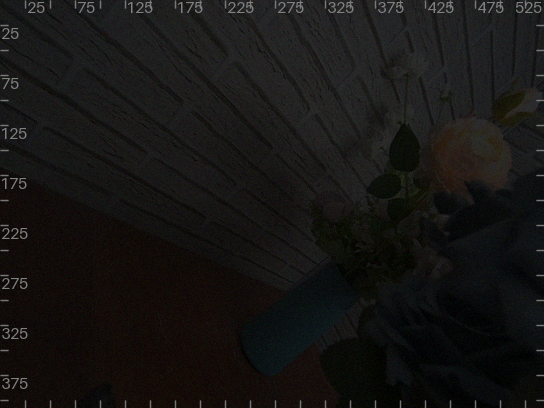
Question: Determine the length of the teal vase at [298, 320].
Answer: About 0.211 metres.

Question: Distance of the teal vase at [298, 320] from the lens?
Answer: About 0.488 metres.

